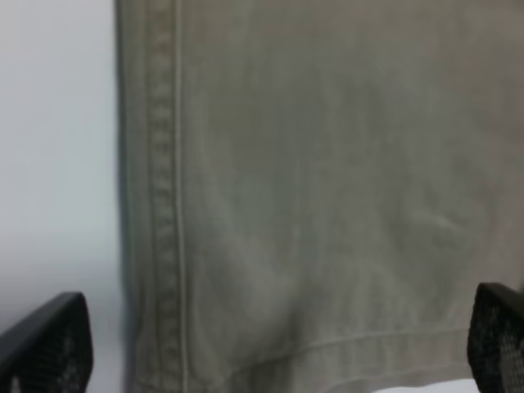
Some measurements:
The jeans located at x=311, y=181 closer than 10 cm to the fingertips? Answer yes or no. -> yes
